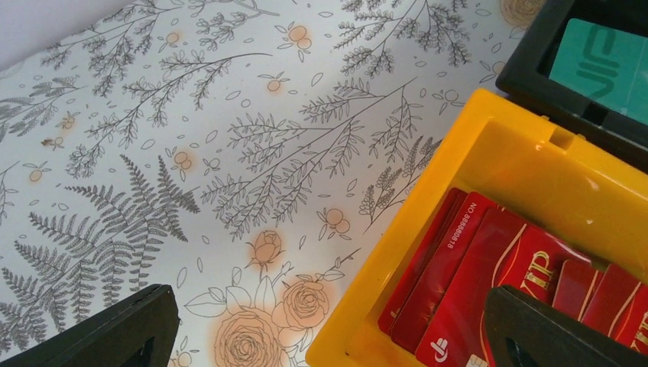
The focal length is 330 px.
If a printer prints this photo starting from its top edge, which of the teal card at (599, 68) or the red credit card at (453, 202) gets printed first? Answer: The teal card
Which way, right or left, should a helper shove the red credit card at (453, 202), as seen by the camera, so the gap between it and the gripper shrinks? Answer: Left
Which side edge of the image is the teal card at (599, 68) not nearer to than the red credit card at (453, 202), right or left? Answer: Left
